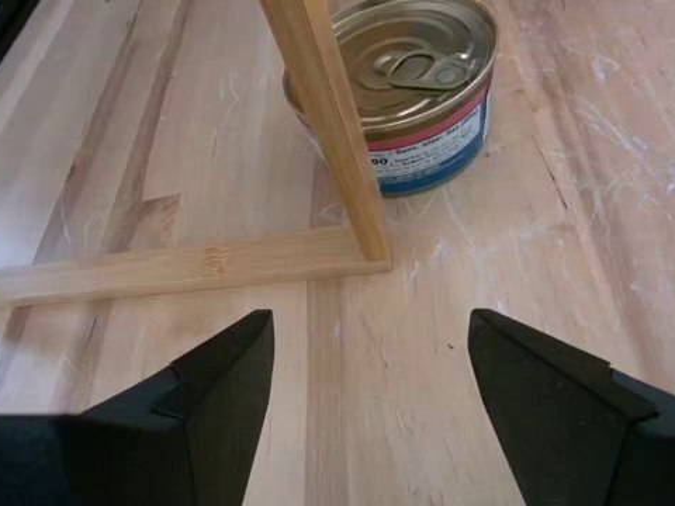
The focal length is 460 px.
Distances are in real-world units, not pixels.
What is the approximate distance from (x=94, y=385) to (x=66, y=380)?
1.7 cm

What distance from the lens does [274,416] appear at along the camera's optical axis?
0.167 m

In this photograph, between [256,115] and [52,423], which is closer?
[52,423]

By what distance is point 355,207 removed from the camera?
0.159 metres

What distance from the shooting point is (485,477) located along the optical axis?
141mm

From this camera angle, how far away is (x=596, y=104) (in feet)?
0.674

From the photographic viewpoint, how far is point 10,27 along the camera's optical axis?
0.443 meters

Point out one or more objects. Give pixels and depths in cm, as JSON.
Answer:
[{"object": "silver round can", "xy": [409, 86], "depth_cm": 17.8}]

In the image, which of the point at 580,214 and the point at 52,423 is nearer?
the point at 52,423

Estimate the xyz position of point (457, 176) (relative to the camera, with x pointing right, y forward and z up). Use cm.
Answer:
(5.3, 20.4, 3.4)

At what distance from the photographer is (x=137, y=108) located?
1.009 feet

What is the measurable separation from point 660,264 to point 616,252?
1.4 centimetres

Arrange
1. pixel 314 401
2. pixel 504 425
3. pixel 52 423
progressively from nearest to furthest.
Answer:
pixel 52 423
pixel 504 425
pixel 314 401

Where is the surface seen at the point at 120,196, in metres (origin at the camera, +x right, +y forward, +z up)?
(-0.128, 0.262, 0.033)

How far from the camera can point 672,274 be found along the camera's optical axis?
0.520 feet

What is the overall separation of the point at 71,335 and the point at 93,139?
0.492 ft

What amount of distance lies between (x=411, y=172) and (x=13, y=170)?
28.6 centimetres

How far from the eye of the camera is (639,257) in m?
0.165
